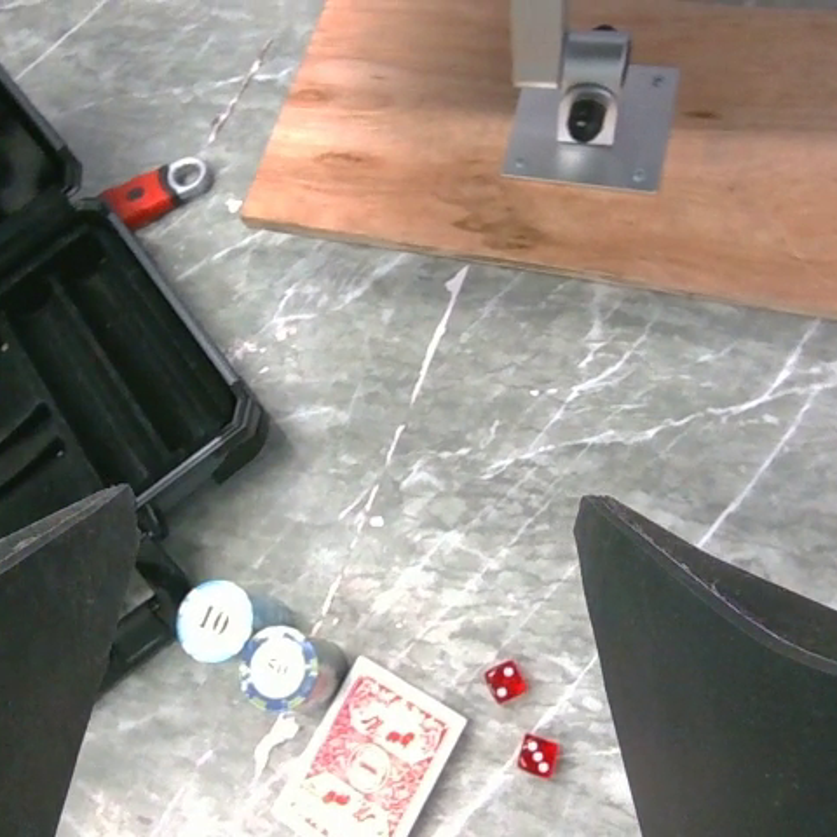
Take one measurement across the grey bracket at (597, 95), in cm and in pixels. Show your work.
Physical size ≈ 10.2 cm
Edges: (520, 87), (674, 103)
Size in pixels = √((674 - 520)² + (103 - 87)²) = 155 px
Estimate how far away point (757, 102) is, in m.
0.482
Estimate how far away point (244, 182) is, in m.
0.553
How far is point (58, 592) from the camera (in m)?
0.115
